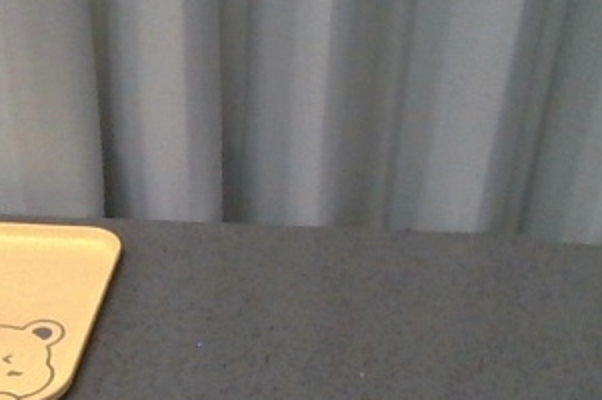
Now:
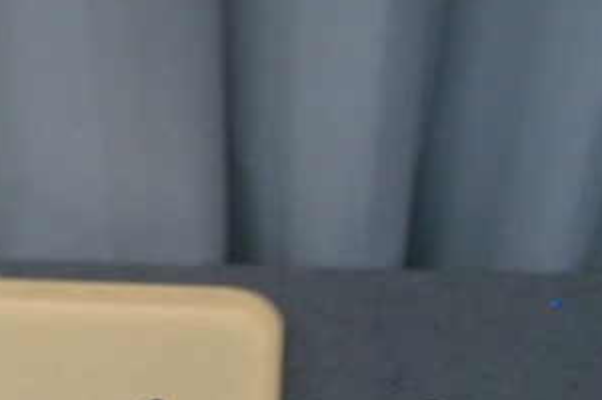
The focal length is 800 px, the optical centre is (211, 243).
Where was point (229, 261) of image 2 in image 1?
[105, 215]
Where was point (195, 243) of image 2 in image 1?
[80, 202]
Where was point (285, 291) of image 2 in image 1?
[134, 232]
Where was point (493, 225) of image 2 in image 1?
[277, 195]
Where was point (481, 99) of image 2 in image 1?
[261, 111]
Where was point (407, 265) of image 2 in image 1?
[222, 220]
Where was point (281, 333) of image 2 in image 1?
[117, 252]
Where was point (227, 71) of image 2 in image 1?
[98, 90]
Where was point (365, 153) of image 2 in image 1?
[184, 143]
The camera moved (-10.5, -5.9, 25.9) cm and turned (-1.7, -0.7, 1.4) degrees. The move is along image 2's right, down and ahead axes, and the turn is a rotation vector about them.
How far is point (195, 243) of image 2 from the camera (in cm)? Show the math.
Same point in image 1: (80, 202)
Lens distortion: small
Without the rotation = (80, 202) rotated by (1.7, 0.7, -1.4) degrees = (89, 181)
Parallax in x = 89 - 195 = -106 px
Pixels from centre = 89 - 211 = -122 px
Depth = (focal length * move right - pixels from centre * move ahead) / parallax = (800 * (-10.5) - (-122) * 25.9) / (-106) = (-8400 - (-3159.8)) / (-106) = -5240.2 / (-106) = 49.4 cm
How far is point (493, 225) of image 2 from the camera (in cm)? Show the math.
Same point in image 1: (277, 195)
Lens distortion: small
Without the rotation = (277, 195) rotated by (1.7, 0.7, -1.4) degrees = (286, 169)
Parallax in x = 286 - 493 = -207 px
Pixels from centre = 286 - 211 = 75 px
Depth = (focal length * move right - pixels from centre * move ahead) / parallax = (800 * (-10.5) - 75 * 25.9) / (-207) = (-8400 - 1942.5) / (-207) = -10342.5 / (-207) = 50.0 cm
